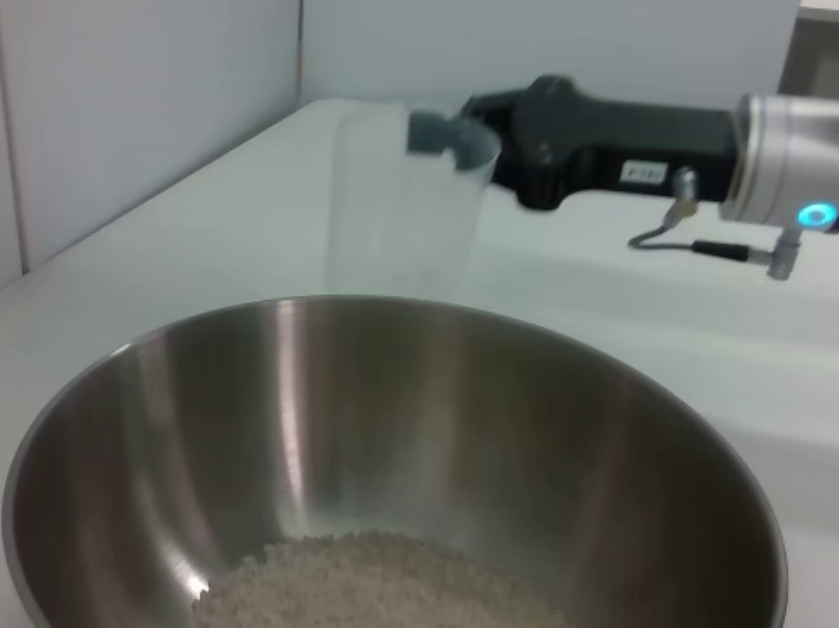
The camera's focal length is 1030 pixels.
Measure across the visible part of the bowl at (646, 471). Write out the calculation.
Physical span ≈ 21.2 cm
Edges: (4, 509), (770, 509)
Span in the image = 770 - 4 = 766 px
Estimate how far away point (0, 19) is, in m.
0.528
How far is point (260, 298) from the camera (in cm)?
58.0
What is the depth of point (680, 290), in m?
0.601
